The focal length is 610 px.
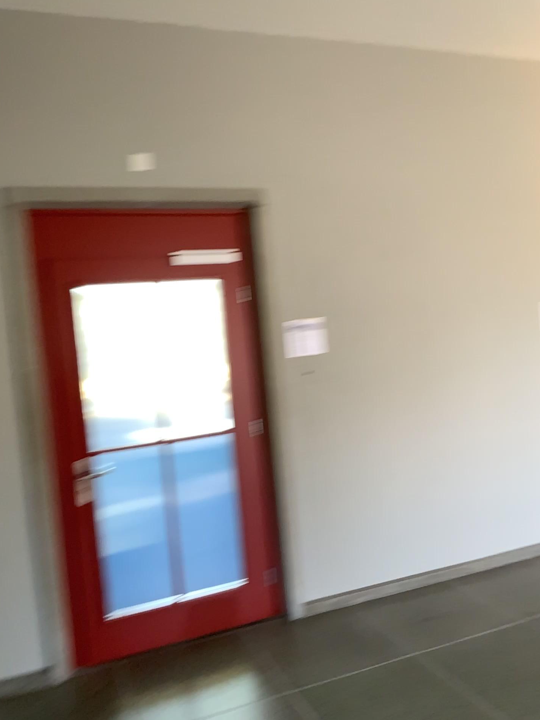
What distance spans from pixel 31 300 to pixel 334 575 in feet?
7.55

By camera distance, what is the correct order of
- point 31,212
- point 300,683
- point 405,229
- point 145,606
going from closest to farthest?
point 300,683 < point 31,212 < point 145,606 < point 405,229

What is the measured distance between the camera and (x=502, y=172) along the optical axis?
403cm

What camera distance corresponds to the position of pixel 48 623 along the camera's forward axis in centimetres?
306

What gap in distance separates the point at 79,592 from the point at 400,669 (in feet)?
5.35

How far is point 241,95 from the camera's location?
11.2 feet

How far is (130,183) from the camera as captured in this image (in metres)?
3.17

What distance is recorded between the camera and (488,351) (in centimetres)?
398

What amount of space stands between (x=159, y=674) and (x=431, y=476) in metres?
1.96

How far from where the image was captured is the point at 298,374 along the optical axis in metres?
3.53

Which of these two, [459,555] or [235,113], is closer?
[235,113]

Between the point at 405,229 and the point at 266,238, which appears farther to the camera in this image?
the point at 405,229

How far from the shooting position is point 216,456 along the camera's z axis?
11.2 feet

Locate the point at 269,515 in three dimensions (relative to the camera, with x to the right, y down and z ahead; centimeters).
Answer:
(0, 91, 354)

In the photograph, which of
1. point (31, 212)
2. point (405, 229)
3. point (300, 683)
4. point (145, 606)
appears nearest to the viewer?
point (300, 683)

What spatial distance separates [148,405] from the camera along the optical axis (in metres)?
3.29

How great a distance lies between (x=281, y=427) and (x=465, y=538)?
1.49 metres

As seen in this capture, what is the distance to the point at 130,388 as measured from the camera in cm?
326

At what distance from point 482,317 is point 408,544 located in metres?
1.53

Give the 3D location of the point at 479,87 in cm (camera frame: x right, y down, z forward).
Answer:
(138, -179, 397)

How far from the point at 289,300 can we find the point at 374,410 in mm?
863

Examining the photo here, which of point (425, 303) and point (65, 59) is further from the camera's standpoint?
point (425, 303)

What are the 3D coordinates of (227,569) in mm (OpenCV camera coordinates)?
(-243, 1191, 3459)
